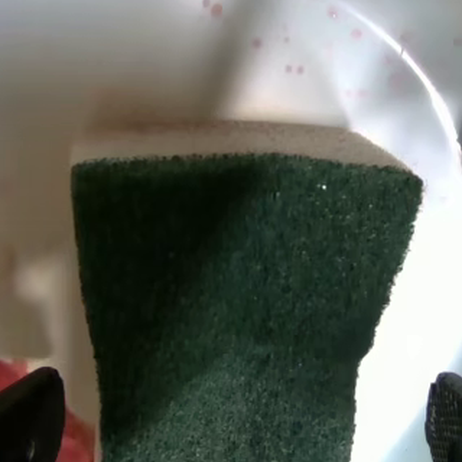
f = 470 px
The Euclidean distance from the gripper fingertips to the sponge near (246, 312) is 2.6 centimeters.
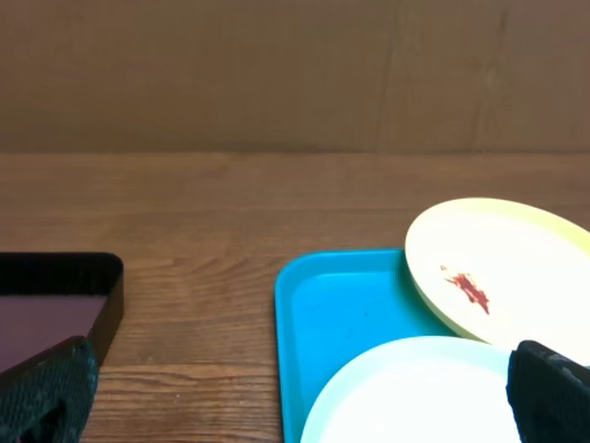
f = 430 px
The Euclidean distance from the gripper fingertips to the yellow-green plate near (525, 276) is 33.5 centimeters.
